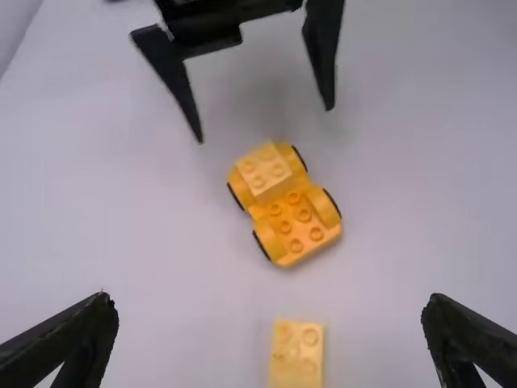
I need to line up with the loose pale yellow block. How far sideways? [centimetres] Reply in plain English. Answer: I need to move sideways to line up with the loose pale yellow block, and the move is 1.9 cm right.
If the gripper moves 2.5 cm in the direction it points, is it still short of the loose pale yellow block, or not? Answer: Yes.
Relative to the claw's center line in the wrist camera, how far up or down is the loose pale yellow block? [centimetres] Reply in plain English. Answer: In the gripper's frame, the loose pale yellow block sits relative to its pointing line, up or down, at 9.8 cm down.
